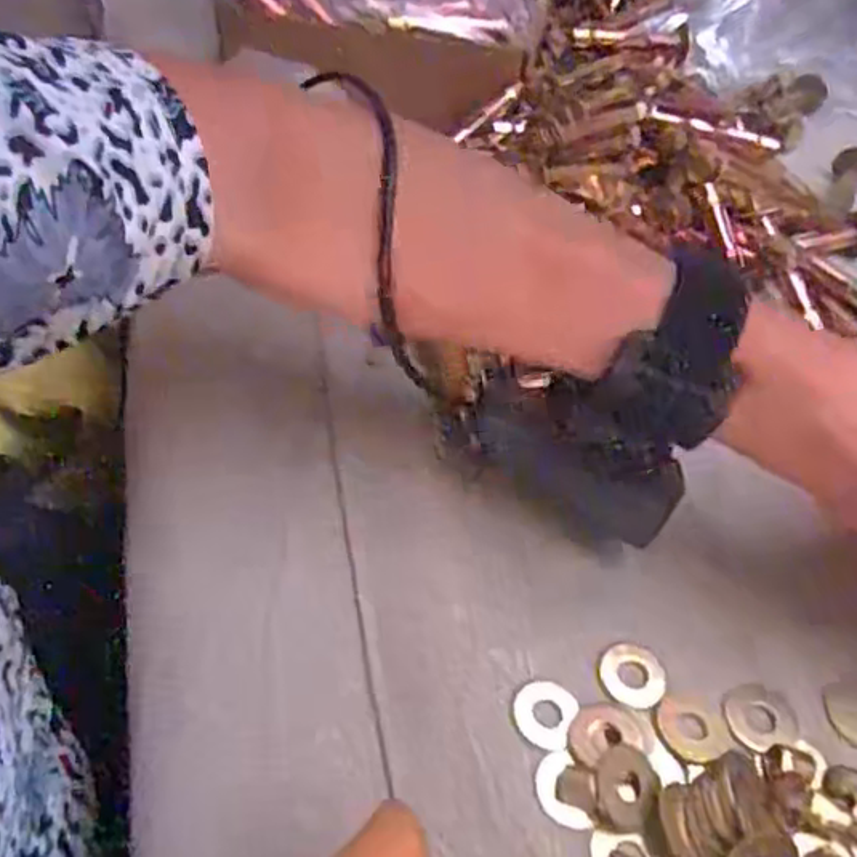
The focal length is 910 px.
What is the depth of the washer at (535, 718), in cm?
27.8
